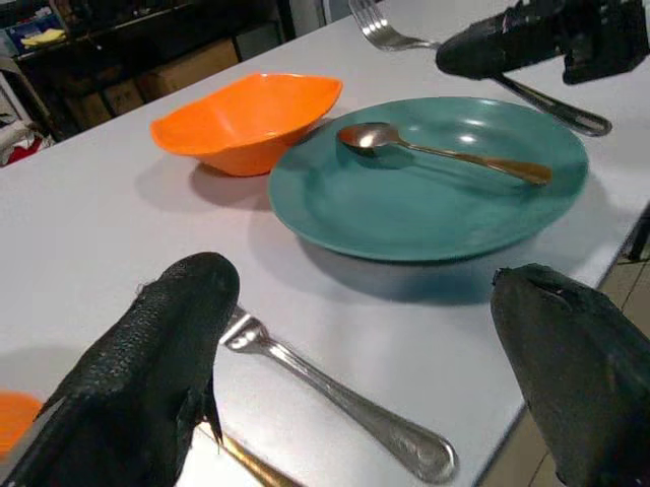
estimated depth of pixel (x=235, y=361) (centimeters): 23.7
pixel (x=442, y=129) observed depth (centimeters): 36.6
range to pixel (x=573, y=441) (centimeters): 7.0
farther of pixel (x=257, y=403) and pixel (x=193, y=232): pixel (x=193, y=232)
